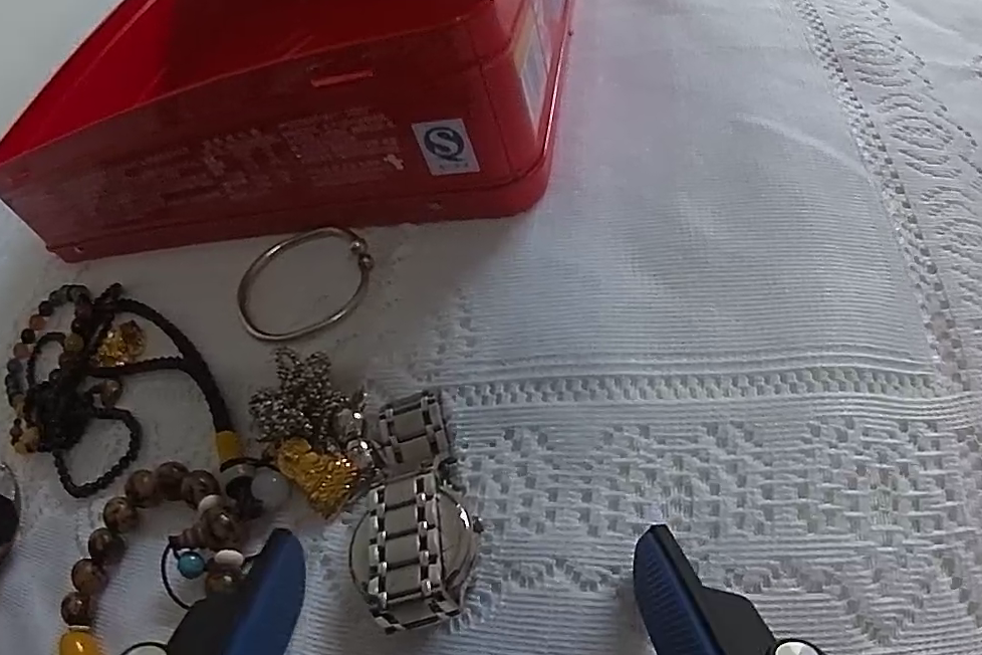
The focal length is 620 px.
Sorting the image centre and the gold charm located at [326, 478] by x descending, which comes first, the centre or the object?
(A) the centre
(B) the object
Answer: A
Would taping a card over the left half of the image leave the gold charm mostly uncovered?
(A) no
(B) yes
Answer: A
